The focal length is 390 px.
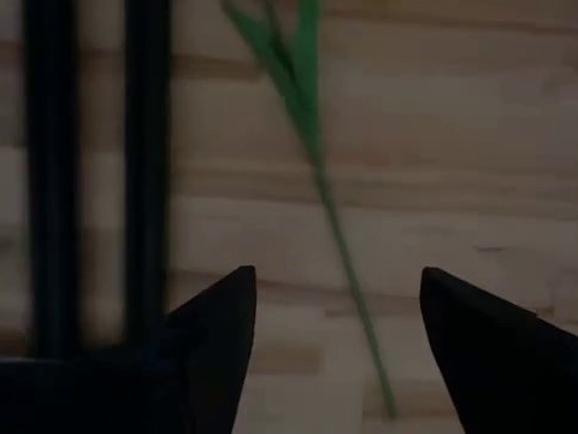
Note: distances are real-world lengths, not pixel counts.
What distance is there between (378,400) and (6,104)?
0.303 m

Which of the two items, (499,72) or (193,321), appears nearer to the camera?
(193,321)

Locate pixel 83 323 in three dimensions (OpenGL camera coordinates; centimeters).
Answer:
(-13.2, -6.9, -25.5)

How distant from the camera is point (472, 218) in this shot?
0.250m

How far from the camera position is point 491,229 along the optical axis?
0.251 meters

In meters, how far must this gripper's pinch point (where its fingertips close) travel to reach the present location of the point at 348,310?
0.157

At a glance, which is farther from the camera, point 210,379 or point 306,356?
point 306,356

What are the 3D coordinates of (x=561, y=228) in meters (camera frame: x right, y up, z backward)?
(0.182, -0.008, -0.250)

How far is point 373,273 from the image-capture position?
0.255m

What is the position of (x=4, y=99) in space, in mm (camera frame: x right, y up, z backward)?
(-171, 70, -241)

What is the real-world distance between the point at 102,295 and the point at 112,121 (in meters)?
0.111

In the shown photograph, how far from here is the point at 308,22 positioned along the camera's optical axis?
0.240 metres

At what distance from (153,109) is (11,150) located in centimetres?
9.1

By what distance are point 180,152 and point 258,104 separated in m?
0.058

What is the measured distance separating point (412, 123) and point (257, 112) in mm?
99

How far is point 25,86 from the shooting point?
23.8 centimetres

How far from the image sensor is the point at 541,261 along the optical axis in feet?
0.827

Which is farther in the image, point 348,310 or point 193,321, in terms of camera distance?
point 348,310

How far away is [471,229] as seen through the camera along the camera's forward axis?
0.251 m

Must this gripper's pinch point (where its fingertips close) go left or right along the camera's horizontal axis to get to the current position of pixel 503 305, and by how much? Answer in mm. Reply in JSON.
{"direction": "right", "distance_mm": 30}

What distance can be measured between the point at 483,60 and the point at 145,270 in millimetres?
250

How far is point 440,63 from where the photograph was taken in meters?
0.241

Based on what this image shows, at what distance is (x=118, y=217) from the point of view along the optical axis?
252 millimetres

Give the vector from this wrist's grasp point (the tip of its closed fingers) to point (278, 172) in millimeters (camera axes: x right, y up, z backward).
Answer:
(-22, 48, -141)

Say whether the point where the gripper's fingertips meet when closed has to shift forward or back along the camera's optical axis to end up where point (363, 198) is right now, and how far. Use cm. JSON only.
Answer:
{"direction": "forward", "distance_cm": 14.2}
